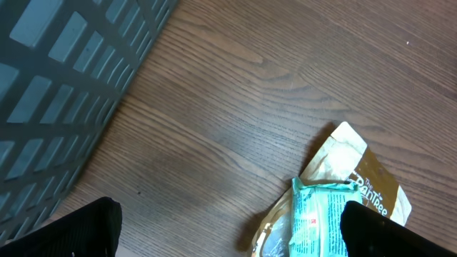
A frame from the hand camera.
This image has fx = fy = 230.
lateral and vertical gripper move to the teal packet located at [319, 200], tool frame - Right: 10 centimeters, then down: 11 centimeters.
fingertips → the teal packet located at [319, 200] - 19 centimeters.
